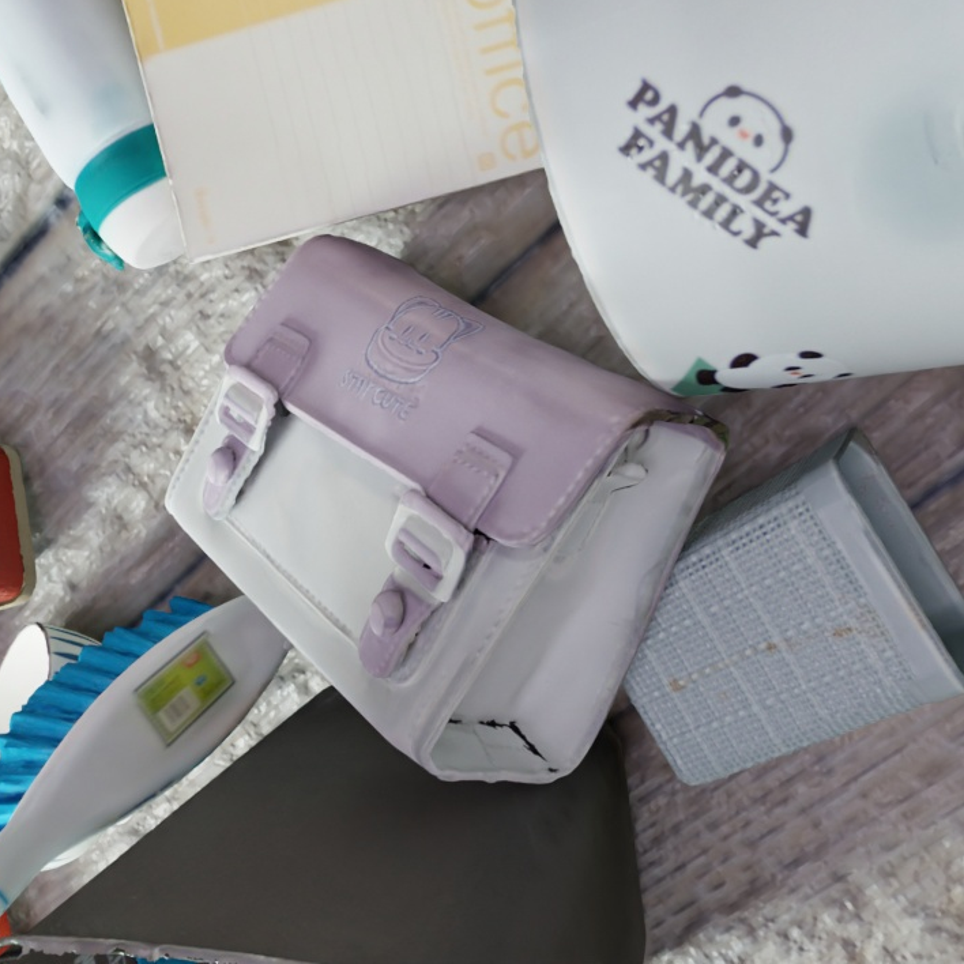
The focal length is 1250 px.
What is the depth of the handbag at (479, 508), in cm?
47.2
